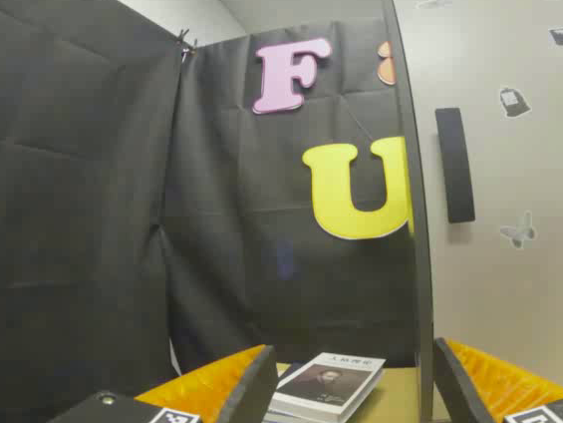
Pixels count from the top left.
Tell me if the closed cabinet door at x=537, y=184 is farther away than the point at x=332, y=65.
no
